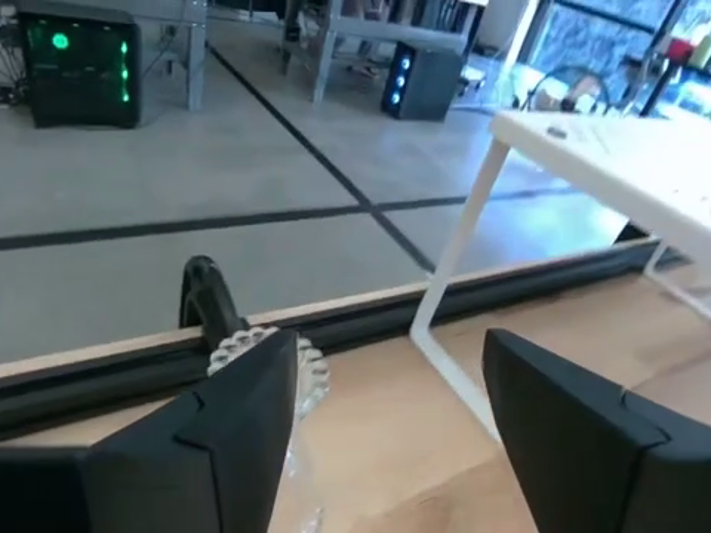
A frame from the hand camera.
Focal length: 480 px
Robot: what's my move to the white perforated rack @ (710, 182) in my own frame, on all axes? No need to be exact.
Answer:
Right: 15 cm, up: 2 cm and forward: 12 cm.
